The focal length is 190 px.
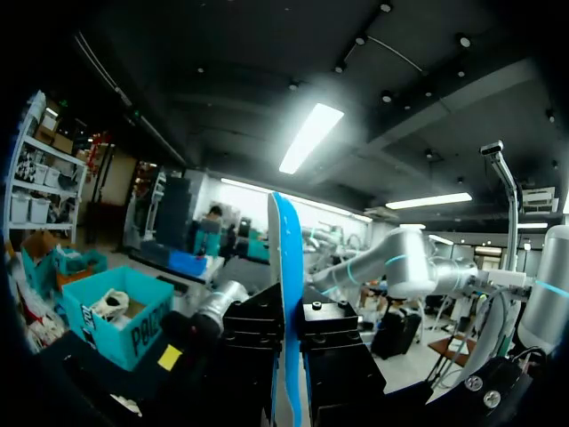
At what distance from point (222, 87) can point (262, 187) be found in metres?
2.73

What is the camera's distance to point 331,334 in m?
0.07

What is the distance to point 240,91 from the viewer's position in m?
2.16

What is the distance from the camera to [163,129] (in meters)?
2.79

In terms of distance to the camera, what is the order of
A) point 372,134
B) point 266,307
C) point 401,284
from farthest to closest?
point 372,134
point 401,284
point 266,307

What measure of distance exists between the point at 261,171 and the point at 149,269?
12.257 ft

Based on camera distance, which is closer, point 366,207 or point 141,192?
point 141,192

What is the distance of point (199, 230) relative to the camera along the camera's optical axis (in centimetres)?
188.5

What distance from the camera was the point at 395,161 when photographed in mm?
2590

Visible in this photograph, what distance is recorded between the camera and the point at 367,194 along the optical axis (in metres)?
4.53

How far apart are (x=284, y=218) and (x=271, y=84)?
255.6 cm

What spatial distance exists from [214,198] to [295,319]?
4839 mm

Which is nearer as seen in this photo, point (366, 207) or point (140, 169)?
point (140, 169)

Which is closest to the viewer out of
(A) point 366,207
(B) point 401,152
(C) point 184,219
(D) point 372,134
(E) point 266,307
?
(E) point 266,307

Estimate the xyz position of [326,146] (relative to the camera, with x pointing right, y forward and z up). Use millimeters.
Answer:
(646, 3058, 1249)

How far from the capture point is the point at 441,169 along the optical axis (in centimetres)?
250.9

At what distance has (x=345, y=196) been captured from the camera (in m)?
4.75

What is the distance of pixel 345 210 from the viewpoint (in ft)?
15.60

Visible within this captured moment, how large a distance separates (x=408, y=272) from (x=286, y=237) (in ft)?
1.35

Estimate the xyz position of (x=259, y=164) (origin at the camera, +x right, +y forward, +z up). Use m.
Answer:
(-0.734, 4.394, 1.313)

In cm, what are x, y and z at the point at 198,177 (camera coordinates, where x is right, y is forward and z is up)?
(-234.4, 438.4, 105.5)

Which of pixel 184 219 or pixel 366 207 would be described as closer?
pixel 184 219

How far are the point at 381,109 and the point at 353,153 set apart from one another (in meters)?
0.90
